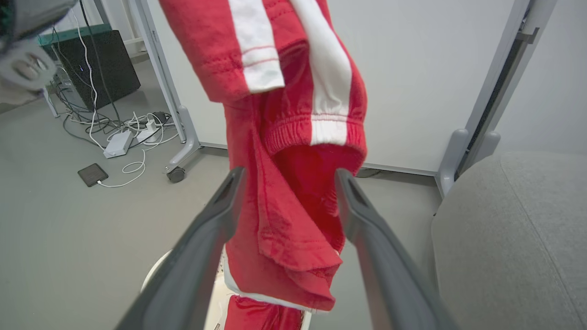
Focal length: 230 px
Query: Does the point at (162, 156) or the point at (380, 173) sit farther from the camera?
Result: From the camera's viewpoint, the farther of the point at (162, 156) and the point at (380, 173) is the point at (162, 156).
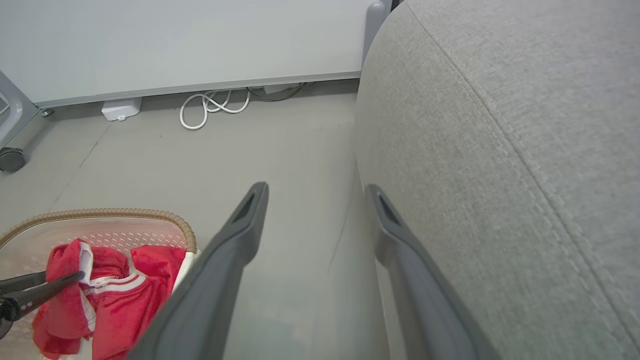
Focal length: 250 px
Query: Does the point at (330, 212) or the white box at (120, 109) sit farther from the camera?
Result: From the camera's viewpoint, the farther of the point at (330, 212) and the white box at (120, 109) is the white box at (120, 109).
